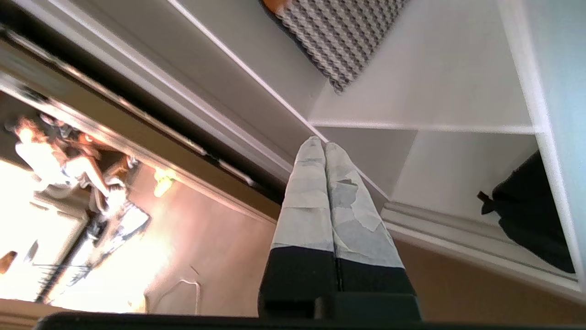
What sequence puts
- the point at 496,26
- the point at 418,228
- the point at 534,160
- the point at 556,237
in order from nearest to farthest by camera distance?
the point at 496,26 → the point at 556,237 → the point at 534,160 → the point at 418,228

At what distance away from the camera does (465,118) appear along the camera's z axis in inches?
17.66

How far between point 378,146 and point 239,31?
19.80 inches

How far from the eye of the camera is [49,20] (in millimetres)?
473

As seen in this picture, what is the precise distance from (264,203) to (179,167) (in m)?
0.25

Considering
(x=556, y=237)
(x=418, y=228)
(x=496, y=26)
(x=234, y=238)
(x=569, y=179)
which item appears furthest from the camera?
(x=234, y=238)

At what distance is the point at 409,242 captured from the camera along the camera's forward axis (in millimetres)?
886

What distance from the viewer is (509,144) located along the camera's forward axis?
81.9cm

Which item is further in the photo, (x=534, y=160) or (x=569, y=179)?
(x=534, y=160)

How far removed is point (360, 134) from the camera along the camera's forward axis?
0.81 metres

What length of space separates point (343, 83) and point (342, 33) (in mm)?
104

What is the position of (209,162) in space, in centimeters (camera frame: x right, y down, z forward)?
(-20.9, -0.9, 72.7)

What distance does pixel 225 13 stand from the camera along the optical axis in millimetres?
533

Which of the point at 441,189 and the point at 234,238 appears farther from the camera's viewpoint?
the point at 234,238

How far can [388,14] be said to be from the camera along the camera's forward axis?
592 millimetres

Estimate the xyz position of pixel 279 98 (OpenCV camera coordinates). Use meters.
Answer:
(-0.034, -0.147, 0.643)

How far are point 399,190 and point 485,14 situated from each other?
54.8 centimetres

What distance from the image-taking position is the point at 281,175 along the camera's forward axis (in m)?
0.78

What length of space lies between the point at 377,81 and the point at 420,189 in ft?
1.47

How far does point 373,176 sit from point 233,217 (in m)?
1.04

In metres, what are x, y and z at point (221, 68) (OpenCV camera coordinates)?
(-0.142, -0.188, 0.568)

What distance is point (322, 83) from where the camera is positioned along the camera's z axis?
69.2 centimetres

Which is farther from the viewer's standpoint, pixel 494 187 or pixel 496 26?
pixel 494 187
